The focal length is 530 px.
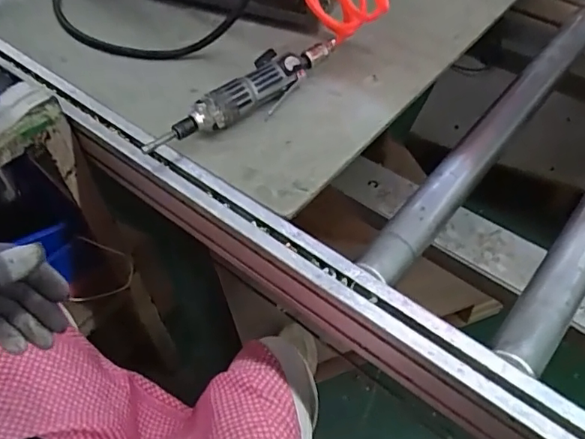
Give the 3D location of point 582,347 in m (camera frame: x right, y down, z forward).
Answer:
(0.405, 0.179, 0.735)

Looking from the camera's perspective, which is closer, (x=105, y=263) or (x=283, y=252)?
(x=283, y=252)

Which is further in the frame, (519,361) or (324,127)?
(324,127)

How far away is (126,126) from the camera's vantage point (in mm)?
628

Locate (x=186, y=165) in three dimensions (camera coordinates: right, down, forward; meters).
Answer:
(-0.120, -0.060, 0.596)

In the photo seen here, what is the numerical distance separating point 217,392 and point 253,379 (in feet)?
0.150

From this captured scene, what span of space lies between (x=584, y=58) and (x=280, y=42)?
4.766 ft

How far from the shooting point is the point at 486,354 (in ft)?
1.455

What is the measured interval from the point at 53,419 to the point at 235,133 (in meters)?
0.360

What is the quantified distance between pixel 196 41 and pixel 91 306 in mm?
462

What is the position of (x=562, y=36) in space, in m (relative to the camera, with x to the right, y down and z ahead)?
(0.387, -0.261, 0.769)

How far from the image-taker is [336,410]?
114.1cm

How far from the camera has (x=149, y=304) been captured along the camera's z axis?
3.201ft

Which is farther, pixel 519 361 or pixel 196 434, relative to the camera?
pixel 196 434

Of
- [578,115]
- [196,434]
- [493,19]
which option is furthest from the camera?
[578,115]

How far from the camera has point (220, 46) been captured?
71.2cm

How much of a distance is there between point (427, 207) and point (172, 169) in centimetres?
28.4

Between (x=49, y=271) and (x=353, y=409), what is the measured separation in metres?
0.877

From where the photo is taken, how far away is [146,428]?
2.159 ft

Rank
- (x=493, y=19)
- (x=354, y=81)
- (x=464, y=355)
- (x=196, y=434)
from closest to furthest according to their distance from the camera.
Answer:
(x=464, y=355), (x=196, y=434), (x=354, y=81), (x=493, y=19)

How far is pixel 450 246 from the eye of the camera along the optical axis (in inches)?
31.60

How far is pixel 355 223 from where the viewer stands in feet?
2.895

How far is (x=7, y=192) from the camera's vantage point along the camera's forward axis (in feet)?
2.762
